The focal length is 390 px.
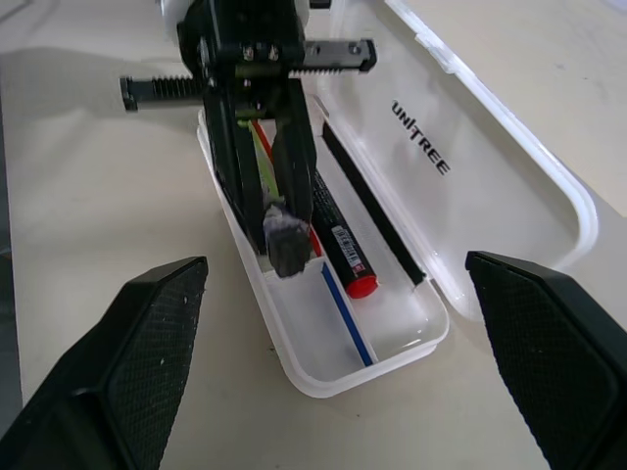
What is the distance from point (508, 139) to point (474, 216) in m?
0.046

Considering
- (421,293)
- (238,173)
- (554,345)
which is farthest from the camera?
(421,293)

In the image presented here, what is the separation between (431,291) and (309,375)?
0.086 m

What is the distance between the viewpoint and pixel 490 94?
16.4cm

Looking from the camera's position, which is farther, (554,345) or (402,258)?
(402,258)

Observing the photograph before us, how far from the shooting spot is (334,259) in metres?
0.208

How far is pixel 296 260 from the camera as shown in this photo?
14.5 centimetres

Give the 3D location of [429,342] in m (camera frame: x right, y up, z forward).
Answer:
(0.061, -0.055, 0.193)

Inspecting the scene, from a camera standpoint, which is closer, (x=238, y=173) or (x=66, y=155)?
(x=238, y=173)

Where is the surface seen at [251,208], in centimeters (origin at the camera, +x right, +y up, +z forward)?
(-2.2, 1.0, 14.8)

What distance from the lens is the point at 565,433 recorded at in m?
0.065

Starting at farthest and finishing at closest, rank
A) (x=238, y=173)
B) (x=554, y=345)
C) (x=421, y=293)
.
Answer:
(x=421, y=293), (x=238, y=173), (x=554, y=345)

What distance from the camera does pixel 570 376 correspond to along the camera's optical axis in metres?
0.063

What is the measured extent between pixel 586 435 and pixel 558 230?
4.39 inches

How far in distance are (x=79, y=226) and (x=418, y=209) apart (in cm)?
19.5

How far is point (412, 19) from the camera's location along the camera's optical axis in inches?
7.59

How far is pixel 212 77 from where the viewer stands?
0.511 ft

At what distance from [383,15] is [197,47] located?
0.112 m

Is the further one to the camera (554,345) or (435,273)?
(435,273)

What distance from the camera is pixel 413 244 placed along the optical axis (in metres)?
0.232

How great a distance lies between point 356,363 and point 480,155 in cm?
11.7

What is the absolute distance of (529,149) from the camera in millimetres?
155

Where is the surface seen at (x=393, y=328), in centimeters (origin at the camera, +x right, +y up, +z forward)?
(4.5, -5.1, 20.5)
